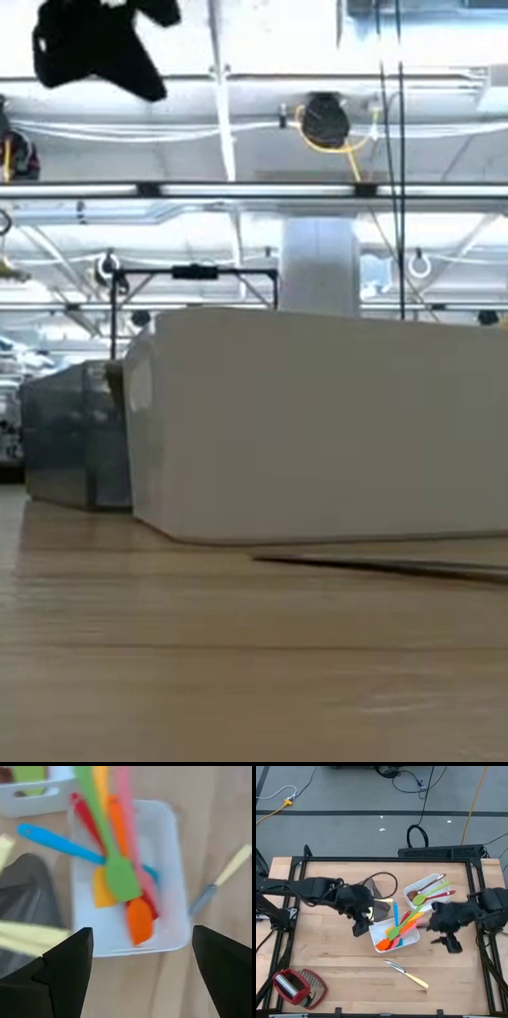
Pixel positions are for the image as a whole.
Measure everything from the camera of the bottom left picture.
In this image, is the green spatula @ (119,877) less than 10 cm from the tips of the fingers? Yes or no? no
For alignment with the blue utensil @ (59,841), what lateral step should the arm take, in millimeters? About 82 mm left, I think.
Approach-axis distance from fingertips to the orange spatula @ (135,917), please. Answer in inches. Roughly 7.7 in.
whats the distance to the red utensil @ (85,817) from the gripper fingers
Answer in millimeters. It measures 211 mm.
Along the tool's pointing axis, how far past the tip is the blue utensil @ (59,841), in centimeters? Still 17.3 cm.
